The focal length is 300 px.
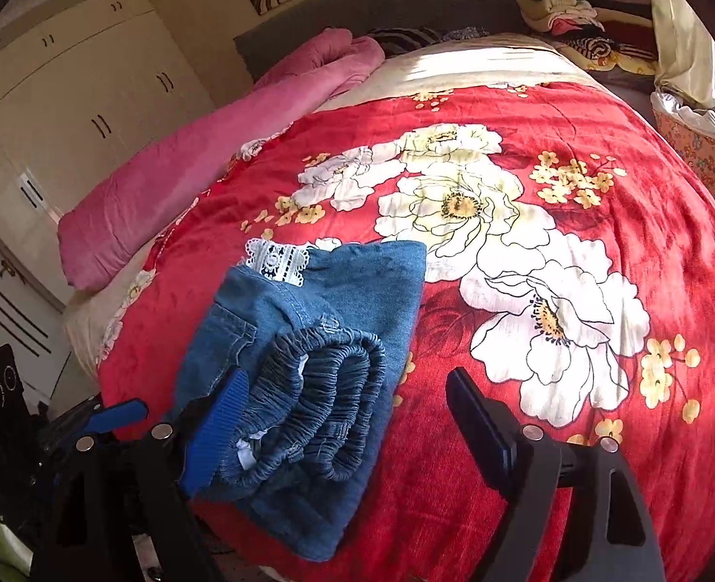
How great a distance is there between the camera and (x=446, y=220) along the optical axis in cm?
25.9

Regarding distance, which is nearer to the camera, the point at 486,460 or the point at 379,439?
the point at 486,460

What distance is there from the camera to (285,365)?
0.153 meters

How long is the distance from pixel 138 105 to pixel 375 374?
115.44 inches

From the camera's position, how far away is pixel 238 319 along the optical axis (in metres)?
0.202

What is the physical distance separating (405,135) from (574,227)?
29.8 centimetres

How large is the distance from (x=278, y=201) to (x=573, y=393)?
399 millimetres

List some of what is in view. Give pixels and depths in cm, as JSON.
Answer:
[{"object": "waistband", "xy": [321, 386], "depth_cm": 15.2}, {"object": "pants", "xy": [350, 289], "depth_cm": 21.4}, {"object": "rolled pink quilt", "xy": [214, 167], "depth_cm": 66.4}]

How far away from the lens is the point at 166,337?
0.318 m

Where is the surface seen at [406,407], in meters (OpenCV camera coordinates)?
(0.030, 0.072, 0.172)

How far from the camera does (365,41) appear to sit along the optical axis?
1.154 m

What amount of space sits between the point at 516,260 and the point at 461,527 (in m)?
0.183

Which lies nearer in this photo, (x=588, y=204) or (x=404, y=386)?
(x=404, y=386)

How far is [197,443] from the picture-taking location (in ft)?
0.220

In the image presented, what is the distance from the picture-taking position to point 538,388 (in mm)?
146

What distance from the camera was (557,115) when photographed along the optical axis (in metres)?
0.311

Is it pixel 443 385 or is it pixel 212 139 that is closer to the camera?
pixel 443 385

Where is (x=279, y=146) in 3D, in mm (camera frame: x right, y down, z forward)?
(-170, -322, 594)
